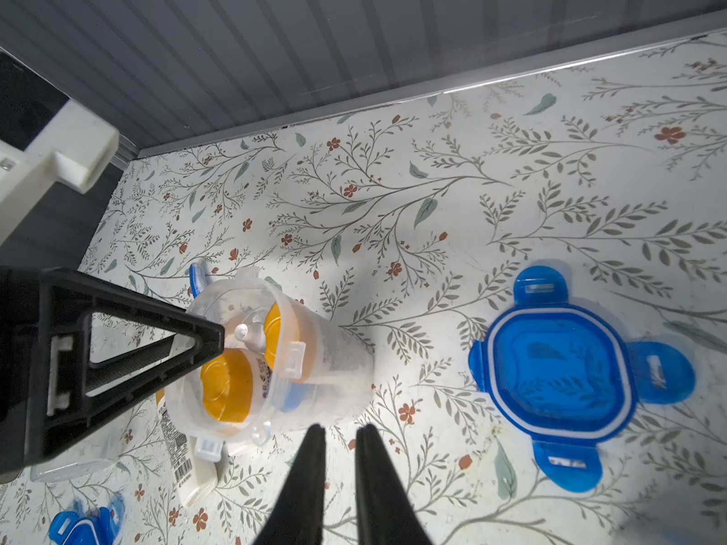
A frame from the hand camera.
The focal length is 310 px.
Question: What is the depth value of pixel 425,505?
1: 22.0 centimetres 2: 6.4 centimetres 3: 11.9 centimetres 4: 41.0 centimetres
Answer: 1

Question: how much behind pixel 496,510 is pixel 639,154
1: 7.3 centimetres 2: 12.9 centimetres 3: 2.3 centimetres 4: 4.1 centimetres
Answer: 4

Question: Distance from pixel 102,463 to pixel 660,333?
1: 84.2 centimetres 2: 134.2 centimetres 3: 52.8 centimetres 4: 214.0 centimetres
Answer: 3

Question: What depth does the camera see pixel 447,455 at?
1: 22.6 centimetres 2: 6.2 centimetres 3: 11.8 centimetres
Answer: 1

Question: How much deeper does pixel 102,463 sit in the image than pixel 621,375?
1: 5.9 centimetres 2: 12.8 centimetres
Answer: 2

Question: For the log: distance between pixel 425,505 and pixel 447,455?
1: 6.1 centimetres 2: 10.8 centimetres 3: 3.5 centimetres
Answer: 3

